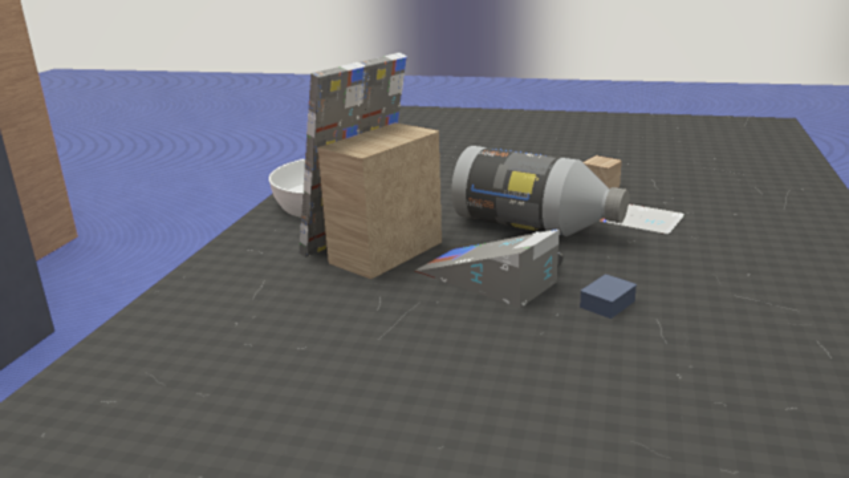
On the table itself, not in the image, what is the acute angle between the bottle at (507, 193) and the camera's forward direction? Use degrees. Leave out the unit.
58

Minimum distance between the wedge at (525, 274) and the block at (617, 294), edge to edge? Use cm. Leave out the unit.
3.5

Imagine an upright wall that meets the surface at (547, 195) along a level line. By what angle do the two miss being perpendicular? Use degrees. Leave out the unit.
71

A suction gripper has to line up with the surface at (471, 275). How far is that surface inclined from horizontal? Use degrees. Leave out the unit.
90

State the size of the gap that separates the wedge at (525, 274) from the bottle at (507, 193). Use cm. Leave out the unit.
5.2

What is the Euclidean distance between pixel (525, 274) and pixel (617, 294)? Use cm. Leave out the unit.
6.8

